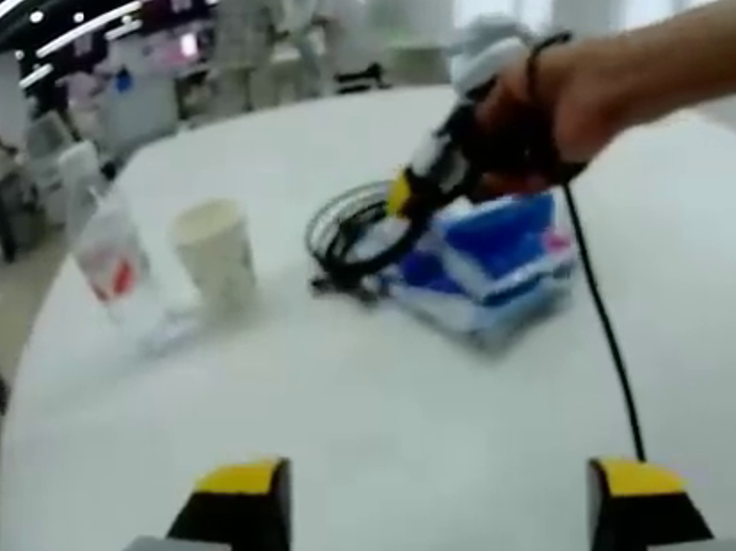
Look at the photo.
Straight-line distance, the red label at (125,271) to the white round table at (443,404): 242 millimeters.
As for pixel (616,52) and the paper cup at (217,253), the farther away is the paper cup at (217,253).
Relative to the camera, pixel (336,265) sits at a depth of 313 millimeters.
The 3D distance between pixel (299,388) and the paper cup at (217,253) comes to 118 millimeters.
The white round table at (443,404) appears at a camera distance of 223 millimeters.
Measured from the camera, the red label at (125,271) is 237 millimeters away.
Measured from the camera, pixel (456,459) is 192 millimeters away.
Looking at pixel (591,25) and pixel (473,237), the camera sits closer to pixel (473,237).
